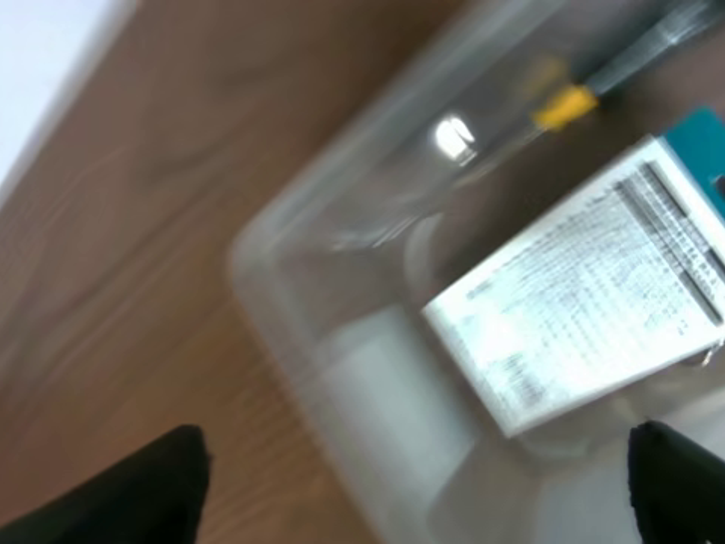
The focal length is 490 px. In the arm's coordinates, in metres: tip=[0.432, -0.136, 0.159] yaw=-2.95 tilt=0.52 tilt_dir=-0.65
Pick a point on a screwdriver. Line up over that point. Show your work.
Screwdriver: pixel (609, 80)
Going straight down, the gripper lands at: (533, 327)
Error right in the picture ≈ 0.028 m
Error up in the picture ≈ 0.112 m
Picture right, in the arm's axes = (cos(yaw), sin(yaw)) = (cos(-2.95), sin(-2.95)) = (-0.982, -0.190)
Picture up, in the arm's axes = (-sin(yaw), cos(yaw)) = (0.190, -0.982)
Move = error right × picture right + error up × picture up = 0.028 × (-0.982, -0.190) + 0.112 × (0.190, -0.982) = (-0.006, -0.115) m
New position = tip + move = (0.432, -0.136) + (-0.006, -0.115) = (0.426, -0.251) m
Length of the move = √((-0.006)² + (-0.115)²) = 0.115 m
Lined up before the move (within 0.02 m)? 0.115 ≥ 0.02, so no
